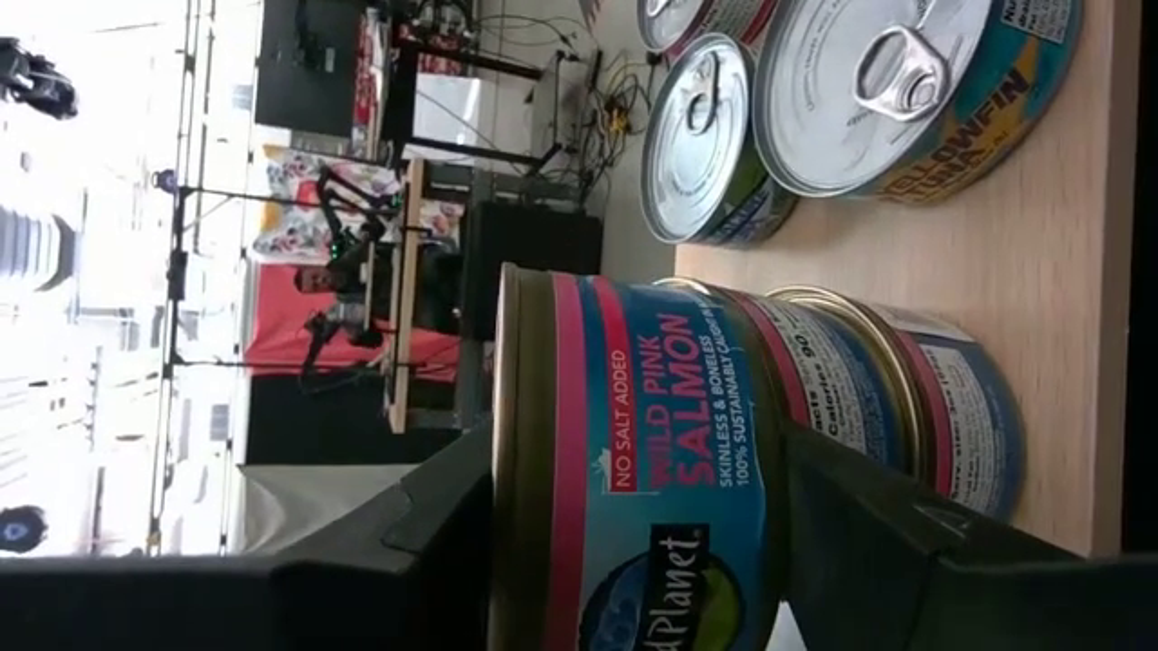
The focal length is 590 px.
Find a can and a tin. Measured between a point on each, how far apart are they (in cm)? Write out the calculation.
Can: at (907, 87), depth ≈ 15.2 cm
Tin: at (970, 452), depth ≈ 13.7 cm
Offset across the image ≈ 9.3 cm
Depth offset = 15.2 - 13.7 = 1.5 cm
Total distance = sqrt(offset across the image^2 + depth offset^2) = sqrt(9.3^2 + 1.5^2) = 9.4 cm
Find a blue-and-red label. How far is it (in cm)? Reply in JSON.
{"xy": [661, 523], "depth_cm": 8.1}
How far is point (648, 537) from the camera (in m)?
0.081
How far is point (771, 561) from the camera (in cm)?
8.6
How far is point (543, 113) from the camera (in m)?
3.237
